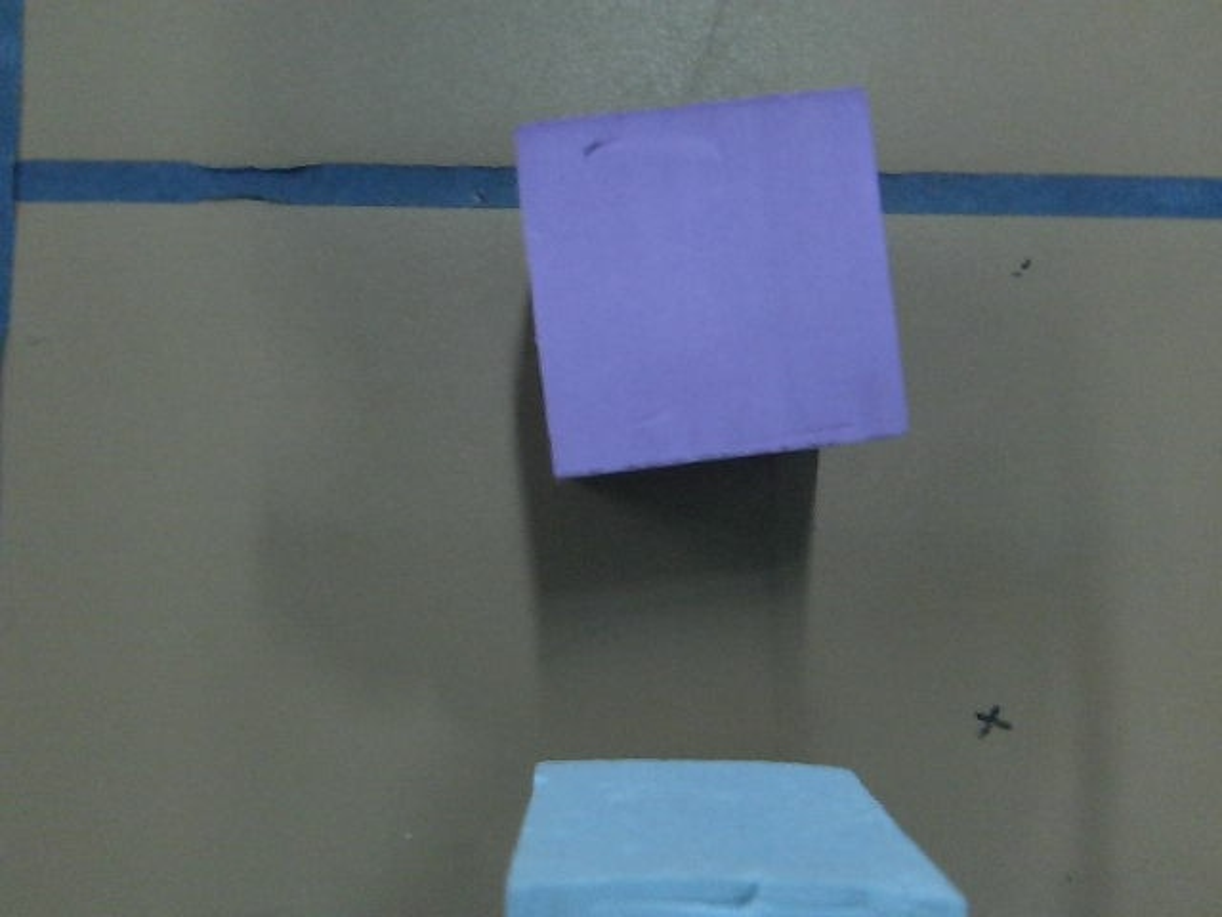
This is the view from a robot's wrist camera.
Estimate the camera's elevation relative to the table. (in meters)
0.204 meters
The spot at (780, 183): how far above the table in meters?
0.060 meters
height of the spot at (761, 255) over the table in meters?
0.060 meters
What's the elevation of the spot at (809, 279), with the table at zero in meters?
0.060 meters
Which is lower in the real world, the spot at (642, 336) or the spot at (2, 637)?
the spot at (2, 637)
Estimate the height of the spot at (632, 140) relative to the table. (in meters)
0.060 meters
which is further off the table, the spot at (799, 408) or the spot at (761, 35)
the spot at (799, 408)
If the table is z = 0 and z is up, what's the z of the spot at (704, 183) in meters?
0.060 meters
